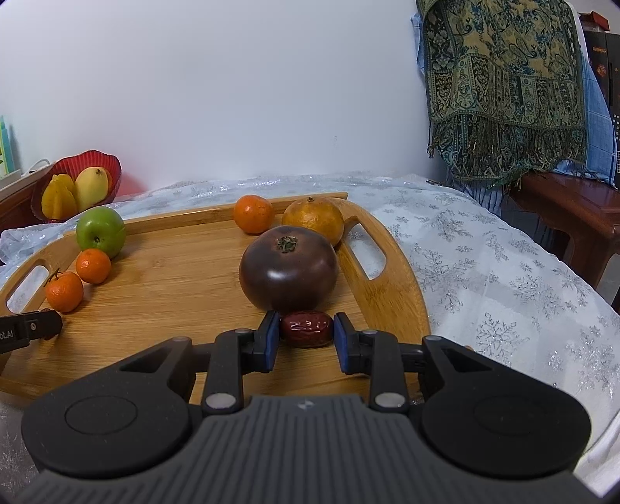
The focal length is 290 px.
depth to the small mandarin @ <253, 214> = 27.5 cm
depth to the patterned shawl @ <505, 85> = 47.6 cm
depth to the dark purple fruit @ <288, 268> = 16.9 cm
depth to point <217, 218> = 31.9 cm
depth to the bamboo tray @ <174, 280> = 22.7 cm
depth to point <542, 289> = 21.1 cm
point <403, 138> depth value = 63.3 cm
